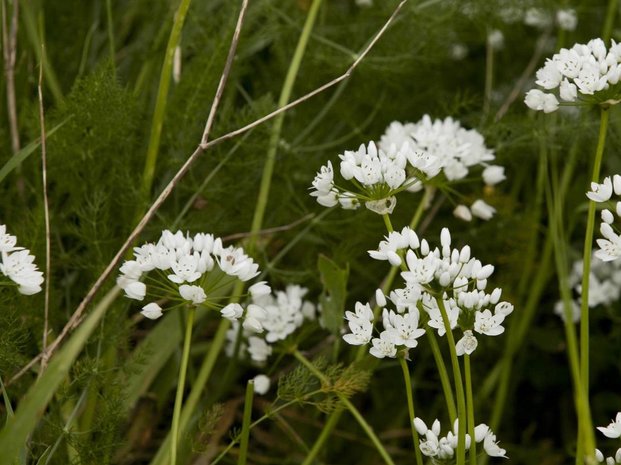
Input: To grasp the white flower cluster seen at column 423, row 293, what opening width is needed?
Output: about 4.8 cm
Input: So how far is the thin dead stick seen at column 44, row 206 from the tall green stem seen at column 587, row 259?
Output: about 19.3 cm
